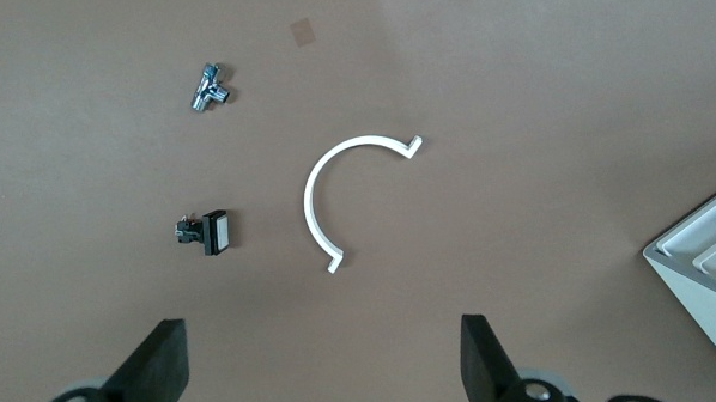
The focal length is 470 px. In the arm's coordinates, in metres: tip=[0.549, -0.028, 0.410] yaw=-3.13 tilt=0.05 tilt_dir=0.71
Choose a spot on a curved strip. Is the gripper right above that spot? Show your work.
Curved strip: at (364, 140)
Going straight down, the gripper lands at: (360, 161)
Offset right in the picture: about 0.006 m
Offset up in the picture: about 0.027 m
Picture right, in the arm's axes = (cos(yaw), sin(yaw)) = (cos(-3.13), sin(-3.13)) = (-1.000, -0.012)
Picture up, in the arm's axes = (-sin(yaw), cos(yaw)) = (0.012, -1.000)
Move = offset right * picture right + offset up * picture up = 0.006 * (-1.000, -0.012) + 0.027 * (0.012, -1.000) = (-0.006, -0.027) m
Goal = tip + move = (0.549, -0.028) + (-0.006, -0.027) = (0.543, -0.055) m
Length of the move = sqrt((-0.006)^2 + (-0.027)^2) = 0.028 m
Lined up (within 0.02 m)? 0.028 >= 0.02, so no
